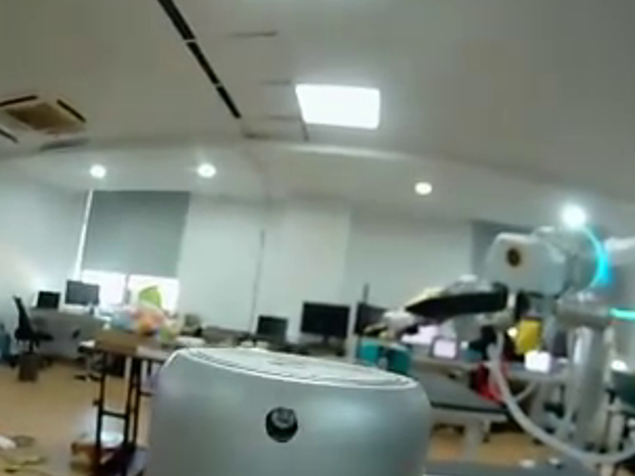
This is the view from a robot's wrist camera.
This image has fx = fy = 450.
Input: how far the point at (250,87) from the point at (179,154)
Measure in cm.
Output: 148.4 centimetres
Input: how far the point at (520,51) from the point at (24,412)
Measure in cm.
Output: 419.6 centimetres
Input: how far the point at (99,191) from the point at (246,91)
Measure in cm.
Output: 314.4 centimetres
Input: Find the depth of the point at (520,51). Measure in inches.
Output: 90.3 inches
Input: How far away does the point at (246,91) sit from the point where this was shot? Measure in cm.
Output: 324.2 centimetres
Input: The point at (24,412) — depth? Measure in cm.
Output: 263.1 centimetres
